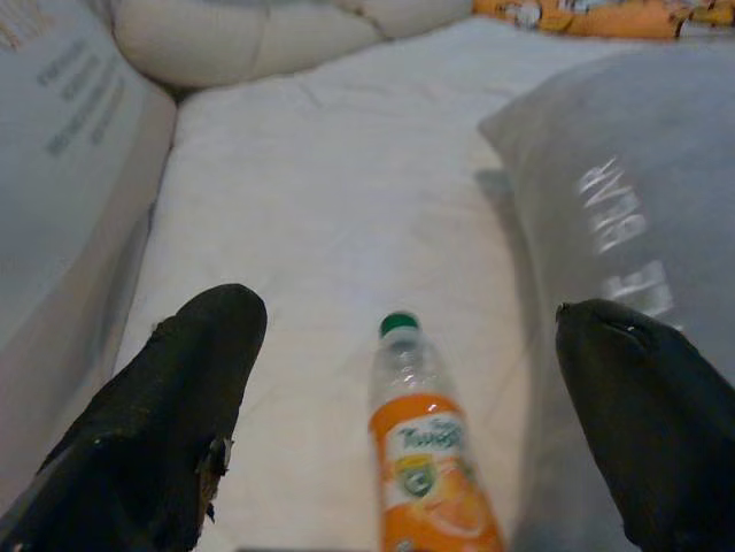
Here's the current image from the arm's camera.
If I'm looking through this camera, how far away is the orange juice bottle at <431, 465>? Answer in centimetres. Format: JSON
Answer: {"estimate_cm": 22.3}
If I'm looking through this camera, how far away is the spot at pixel <551, 160>? Answer in centimetres. Format: JSON
Answer: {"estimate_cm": 30.7}
If I'm looking through this camera, how far away is the spot at pixel <466, 420>? Answer in centimetres. Format: JSON
Answer: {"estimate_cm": 30.0}
If I'm looking through this camera, how far away is the spot at pixel <320, 339>? Answer in centimetres. Format: JSON
Answer: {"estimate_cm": 37.1}
If I'm looking through this camera, how far away is the spot at pixel <596, 32>? Answer in centimetres. Format: JSON
Answer: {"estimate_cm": 80.9}
